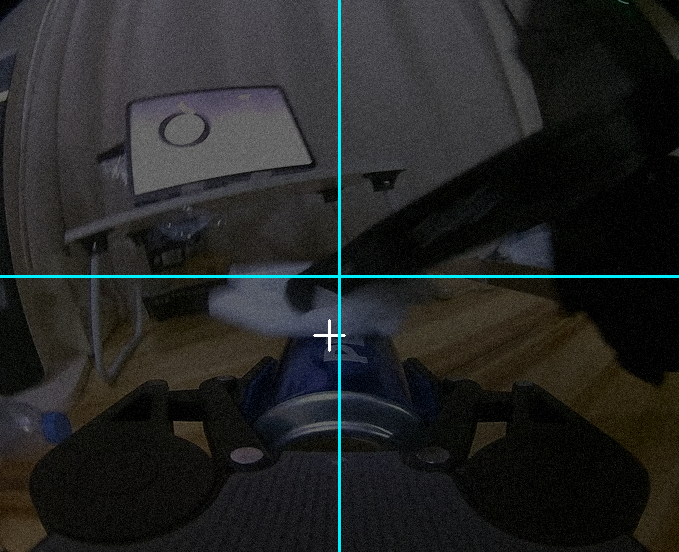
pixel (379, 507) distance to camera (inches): 2
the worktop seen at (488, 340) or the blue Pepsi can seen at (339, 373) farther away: worktop
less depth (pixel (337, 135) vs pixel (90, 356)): pixel (90, 356)
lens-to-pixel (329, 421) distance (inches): 3
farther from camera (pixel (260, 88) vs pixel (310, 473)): pixel (260, 88)
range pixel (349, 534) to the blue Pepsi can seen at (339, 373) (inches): 2
